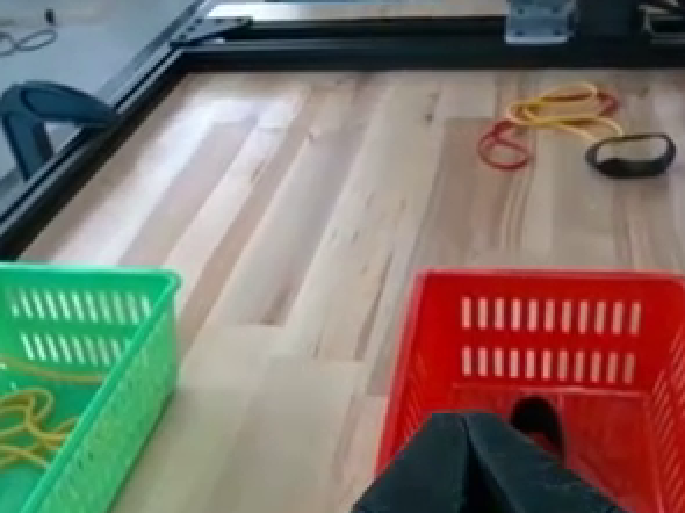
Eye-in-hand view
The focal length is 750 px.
Of the spot at pixel 351,439 and the spot at pixel 107,152, the lower depth value goes to the spot at pixel 351,439.
Of the spot at pixel 224,360 and the spot at pixel 3,186, the lower depth value goes to the spot at pixel 224,360.
Of the spot at pixel 491,107 and the spot at pixel 309,353, the lower depth value goes to the spot at pixel 309,353.
A straight line from the spot at pixel 491,107 to the spot at pixel 351,439 would be 33.2 centimeters long.
Relative to the camera, the spot at pixel 354,335 sits at a depth of 37.7 centimeters.
Between the spot at pixel 3,186 and the spot at pixel 309,353, the distance is 241.1 centimeters.
